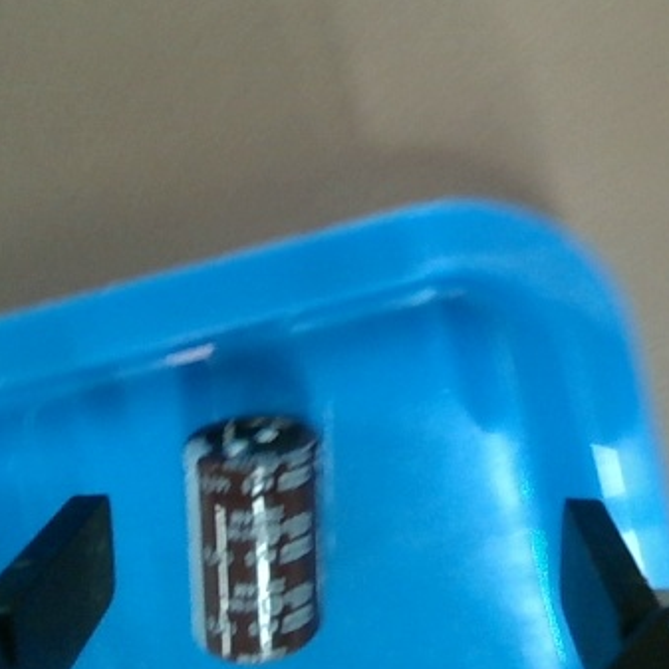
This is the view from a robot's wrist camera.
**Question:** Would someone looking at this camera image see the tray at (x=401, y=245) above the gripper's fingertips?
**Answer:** Yes.

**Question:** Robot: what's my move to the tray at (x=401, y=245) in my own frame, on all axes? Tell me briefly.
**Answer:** Travel 0.5 inches right, 2.5 inches up and 0.4 inches back.

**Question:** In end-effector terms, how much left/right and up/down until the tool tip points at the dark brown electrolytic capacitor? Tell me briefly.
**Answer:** Correction is 0.7 inches left and 0.1 inches up.

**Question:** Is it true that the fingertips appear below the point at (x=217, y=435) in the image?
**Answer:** Yes.

